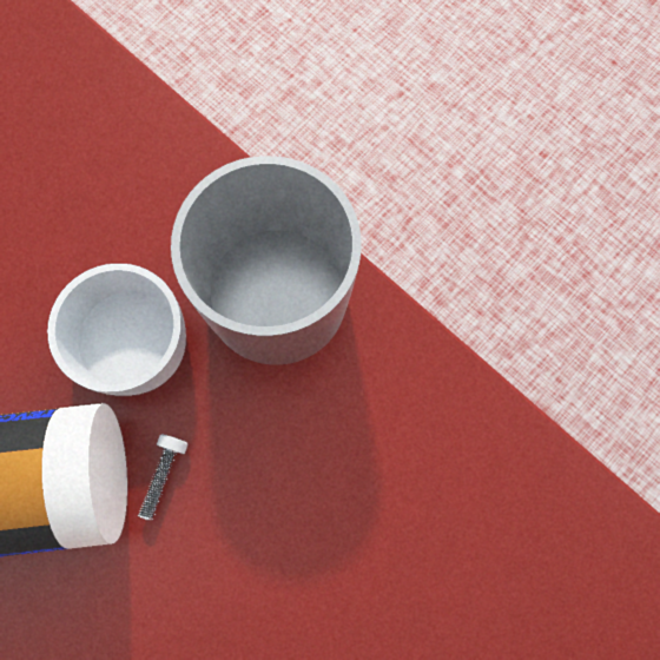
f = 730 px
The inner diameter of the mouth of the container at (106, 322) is 4.5 centimetres.
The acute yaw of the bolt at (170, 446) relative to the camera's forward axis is 14 degrees.
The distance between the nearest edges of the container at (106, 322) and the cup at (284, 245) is 0.7 centimetres.
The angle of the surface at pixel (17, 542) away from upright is 32 degrees.
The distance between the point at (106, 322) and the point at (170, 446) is 5.9 centimetres.
